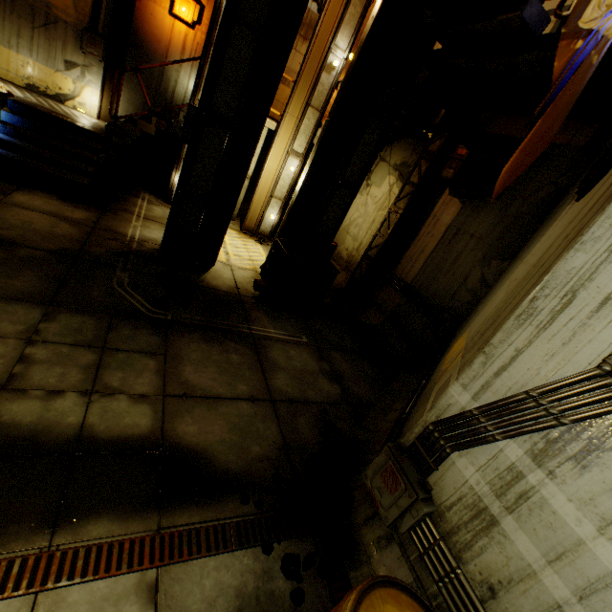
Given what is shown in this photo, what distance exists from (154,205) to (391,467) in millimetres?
9408

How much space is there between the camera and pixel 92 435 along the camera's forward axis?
3059mm

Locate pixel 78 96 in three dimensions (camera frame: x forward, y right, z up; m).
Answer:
(9.65, -7.16, 6.62)

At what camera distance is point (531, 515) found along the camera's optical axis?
7.29ft

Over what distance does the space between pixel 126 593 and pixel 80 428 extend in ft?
4.98

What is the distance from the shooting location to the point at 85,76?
31.0 feet

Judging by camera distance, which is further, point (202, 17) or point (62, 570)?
point (202, 17)

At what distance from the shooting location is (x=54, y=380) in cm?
336

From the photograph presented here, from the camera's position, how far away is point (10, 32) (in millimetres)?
8508

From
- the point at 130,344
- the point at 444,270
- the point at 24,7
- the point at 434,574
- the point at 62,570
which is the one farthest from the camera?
the point at 24,7

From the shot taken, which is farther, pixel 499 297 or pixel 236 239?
pixel 236 239

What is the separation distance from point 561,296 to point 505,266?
4352mm

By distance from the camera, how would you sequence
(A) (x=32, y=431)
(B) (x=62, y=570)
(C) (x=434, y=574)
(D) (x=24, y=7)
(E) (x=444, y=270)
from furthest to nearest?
(D) (x=24, y=7) → (E) (x=444, y=270) → (A) (x=32, y=431) → (C) (x=434, y=574) → (B) (x=62, y=570)

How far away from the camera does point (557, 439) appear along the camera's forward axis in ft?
7.16

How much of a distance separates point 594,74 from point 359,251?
6.54 m

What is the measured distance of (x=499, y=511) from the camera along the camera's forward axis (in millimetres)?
2393

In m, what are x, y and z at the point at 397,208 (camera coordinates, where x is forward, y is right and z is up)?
(8.23, 2.46, 2.61)

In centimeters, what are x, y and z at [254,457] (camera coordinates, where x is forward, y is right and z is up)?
(365, -61, -181)

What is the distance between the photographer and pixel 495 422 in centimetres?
252

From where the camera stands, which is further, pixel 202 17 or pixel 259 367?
pixel 202 17

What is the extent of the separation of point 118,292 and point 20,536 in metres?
3.57

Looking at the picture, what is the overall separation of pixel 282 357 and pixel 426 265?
454 centimetres

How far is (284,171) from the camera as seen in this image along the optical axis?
10.5m
